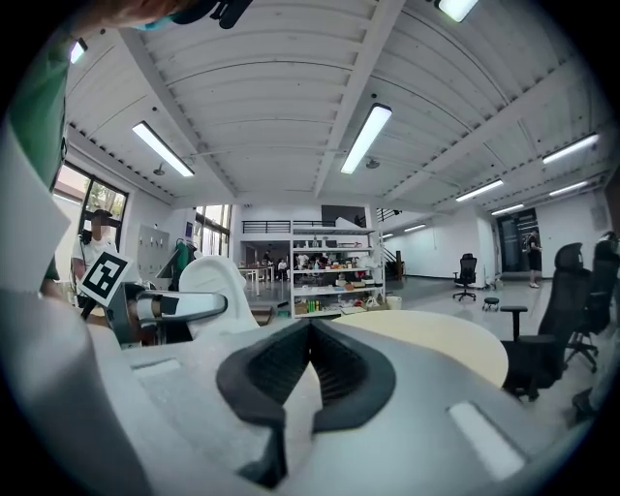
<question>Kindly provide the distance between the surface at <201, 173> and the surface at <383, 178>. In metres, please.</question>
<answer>3.76 m</answer>
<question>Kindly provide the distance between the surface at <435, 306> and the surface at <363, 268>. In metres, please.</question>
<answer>2.11 m</answer>
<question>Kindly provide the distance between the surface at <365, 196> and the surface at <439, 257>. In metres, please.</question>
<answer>3.94 m</answer>
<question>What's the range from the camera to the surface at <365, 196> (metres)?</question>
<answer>3.60 m</answer>
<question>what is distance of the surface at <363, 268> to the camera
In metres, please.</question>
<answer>2.88 m</answer>
